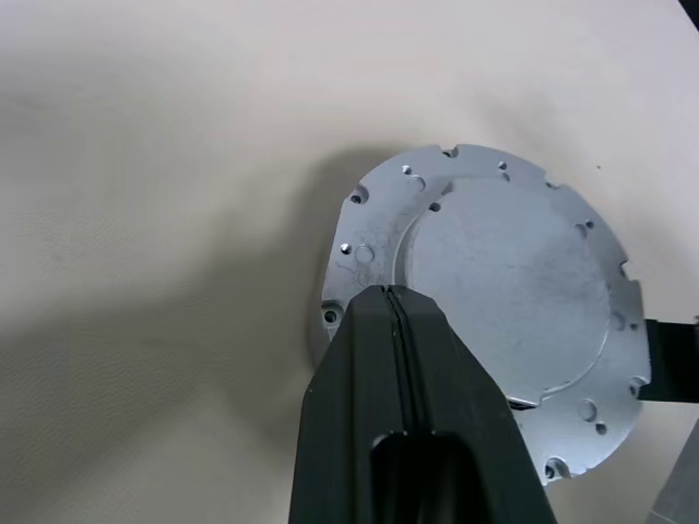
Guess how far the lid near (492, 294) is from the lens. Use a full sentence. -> The lid near (492, 294) appears at a camera distance of 114 mm.
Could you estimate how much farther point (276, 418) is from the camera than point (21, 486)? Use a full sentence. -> From the viewpoint, point (276, 418) is farther than point (21, 486) by approximately 28 mm.
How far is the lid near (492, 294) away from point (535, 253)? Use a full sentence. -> Point (535, 253) lies at a distance from the lid near (492, 294) of about 21 mm.
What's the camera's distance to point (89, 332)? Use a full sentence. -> The camera depth at point (89, 332) is 98 mm.
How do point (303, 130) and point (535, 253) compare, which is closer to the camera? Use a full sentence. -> Between point (303, 130) and point (535, 253), the one more in the foreground is point (535, 253).
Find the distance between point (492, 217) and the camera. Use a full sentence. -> The photo places point (492, 217) at a depth of 124 mm.
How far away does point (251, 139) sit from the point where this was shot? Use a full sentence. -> From where the picture was taken, point (251, 139) is about 135 mm away.
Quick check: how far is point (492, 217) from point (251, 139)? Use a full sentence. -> The actual distance between point (492, 217) and point (251, 139) is close to 77 mm.
